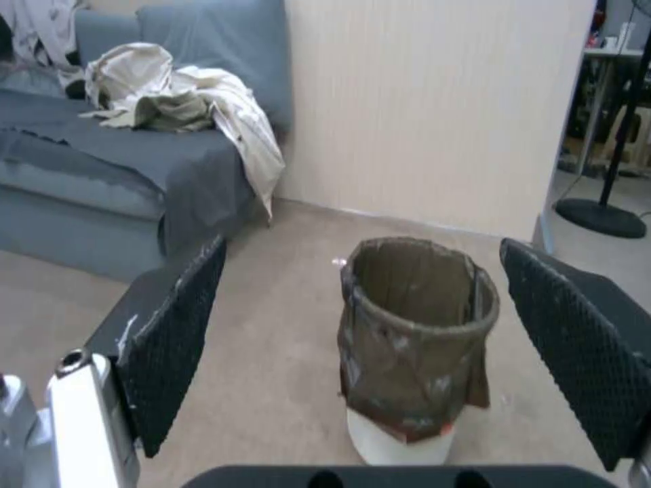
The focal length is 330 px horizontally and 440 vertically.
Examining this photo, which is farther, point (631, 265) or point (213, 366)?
point (631, 265)

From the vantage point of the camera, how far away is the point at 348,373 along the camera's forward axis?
0.54m

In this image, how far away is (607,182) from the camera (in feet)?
5.53

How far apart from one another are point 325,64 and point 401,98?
32.9cm

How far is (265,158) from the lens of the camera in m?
1.19

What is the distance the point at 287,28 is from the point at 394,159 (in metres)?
0.59

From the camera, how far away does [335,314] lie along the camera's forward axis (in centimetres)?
91.8

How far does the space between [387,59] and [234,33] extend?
0.59 m

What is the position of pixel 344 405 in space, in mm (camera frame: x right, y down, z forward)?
(36, 243, 674)

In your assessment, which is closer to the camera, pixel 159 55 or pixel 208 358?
pixel 208 358

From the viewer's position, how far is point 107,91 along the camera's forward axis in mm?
1236

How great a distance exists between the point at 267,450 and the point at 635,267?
5.094 ft

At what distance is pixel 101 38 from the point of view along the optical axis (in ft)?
4.50

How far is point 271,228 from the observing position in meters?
1.31

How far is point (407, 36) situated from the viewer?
50.54 inches

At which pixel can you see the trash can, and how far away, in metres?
[414,345], 0.448 metres

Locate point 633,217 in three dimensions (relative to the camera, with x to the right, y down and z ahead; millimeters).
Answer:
(1589, -110, 1716)

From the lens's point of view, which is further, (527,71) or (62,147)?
(527,71)
